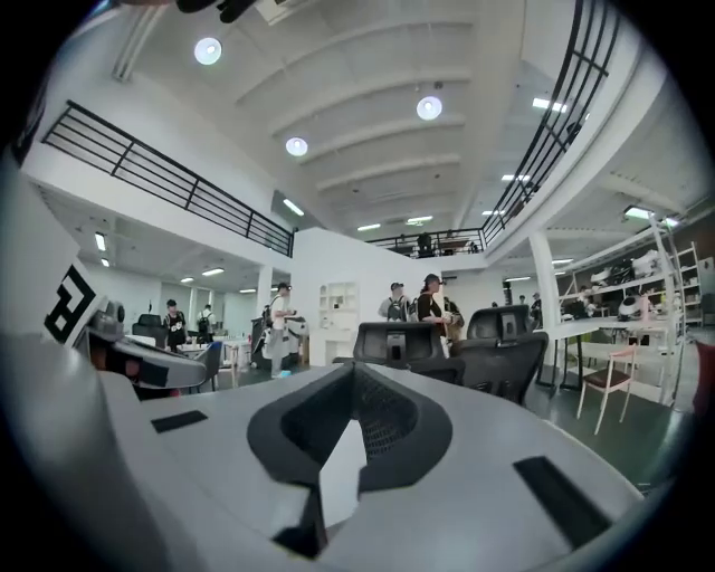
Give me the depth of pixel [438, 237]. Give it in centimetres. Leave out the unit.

501.0

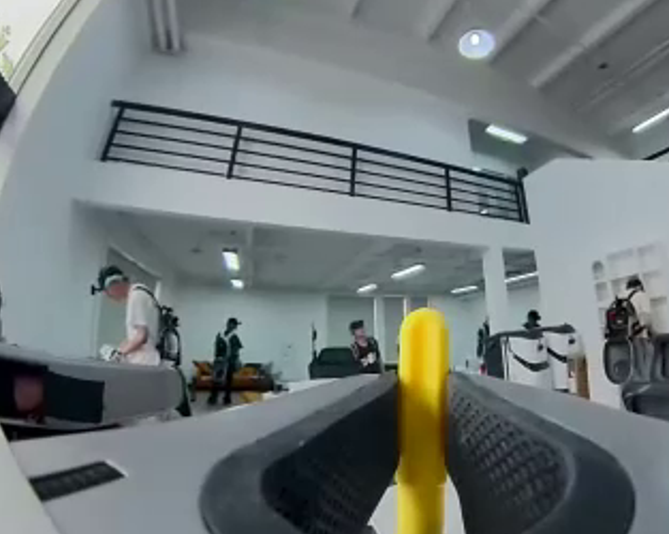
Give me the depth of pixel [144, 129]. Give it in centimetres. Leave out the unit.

375.2

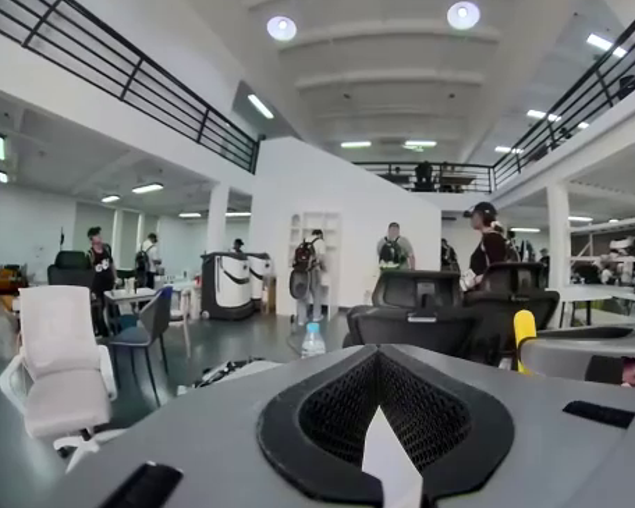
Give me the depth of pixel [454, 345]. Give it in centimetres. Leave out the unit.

72.3

